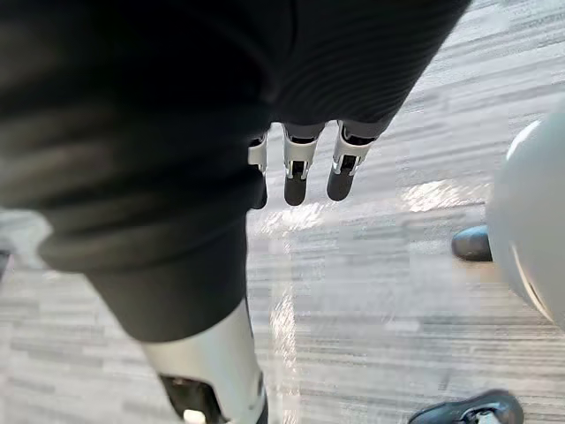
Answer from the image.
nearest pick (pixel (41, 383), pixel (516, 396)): pixel (516, 396)
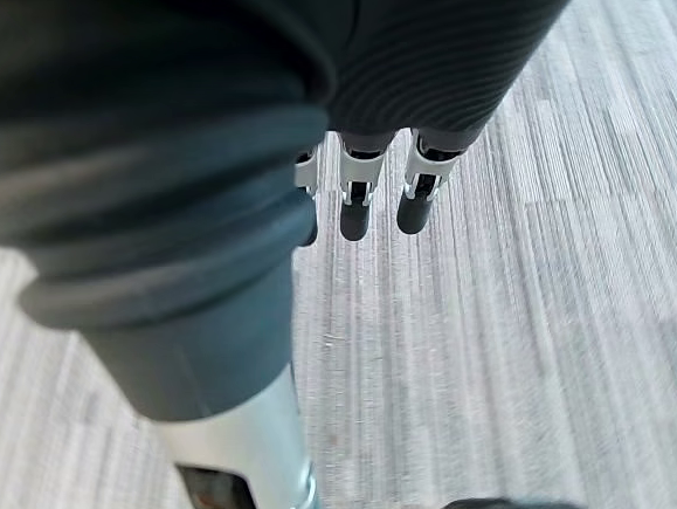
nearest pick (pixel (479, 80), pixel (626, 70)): pixel (479, 80)
